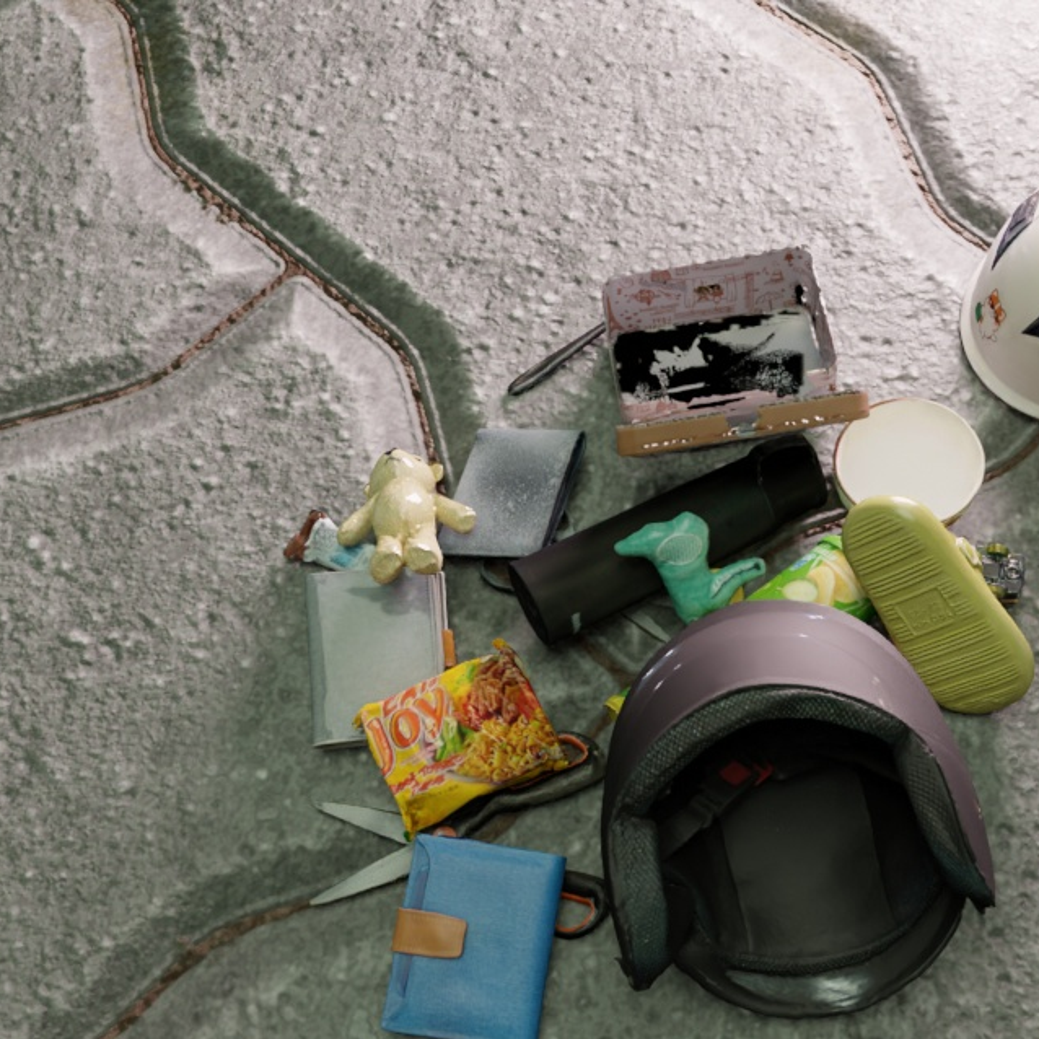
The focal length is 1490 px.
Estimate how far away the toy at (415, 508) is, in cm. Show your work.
Edge pixels: (442, 468), (368, 569)
Real size across the view ≈ 9.4 cm
Size in the image = √((442 - 368)² + (569 - 468)²) = 125 px
Depth = focal length · real size / size in the image = 1490 · 9.4 / 125 = 112.0 cm
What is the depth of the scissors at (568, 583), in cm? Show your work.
Edge pixels: (478, 579), (643, 524)
Real size across the view ≈ 13.4 cm
Size in the image = √((643 - 478)² + (579 - 524)²) = 174 px
Depth = focal length · real size / size in the image = 1490 · 13.4 / 174 = 114.7 cm
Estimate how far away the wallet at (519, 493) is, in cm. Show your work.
Edge pixels: (444, 554), (583, 433)
Real size across the view ≈ 14.3 cm
Size in the image = √((583 - 444)² + (554 - 433)²) = 184 px
Depth = focal length · real size / size in the image = 1490 · 14.3 / 184 = 115.8 cm
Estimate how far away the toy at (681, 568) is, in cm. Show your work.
Edge pixels: (652, 522), (730, 603)
Real size across the view ≈ 8.1 cm
Size in the image = √((730 - 652)² + (603 - 522)²) = 112 px
Depth = focal length · real size / size in the image = 1490 · 8.1 / 112 = 107.8 cm
